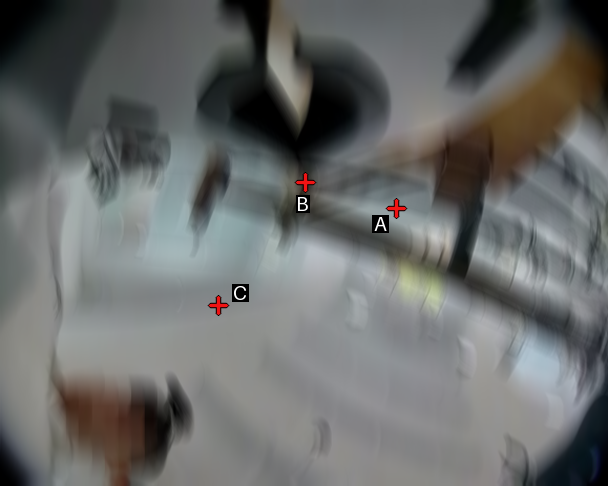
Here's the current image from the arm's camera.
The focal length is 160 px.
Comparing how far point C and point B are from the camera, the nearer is point C.
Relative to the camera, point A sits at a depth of one hundred eighty-seven centimetres.
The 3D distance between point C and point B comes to two hundred sixteen centimetres.
